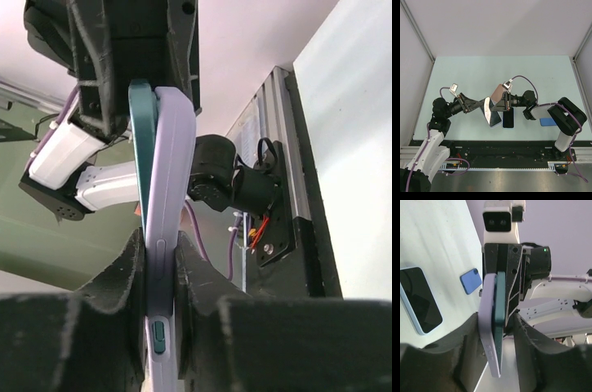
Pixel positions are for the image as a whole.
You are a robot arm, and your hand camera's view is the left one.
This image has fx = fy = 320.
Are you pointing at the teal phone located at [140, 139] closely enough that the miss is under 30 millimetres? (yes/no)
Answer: no
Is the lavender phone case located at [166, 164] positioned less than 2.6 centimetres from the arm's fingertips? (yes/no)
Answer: no
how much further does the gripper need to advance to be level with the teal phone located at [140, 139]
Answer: Close to 0.9 centimetres.
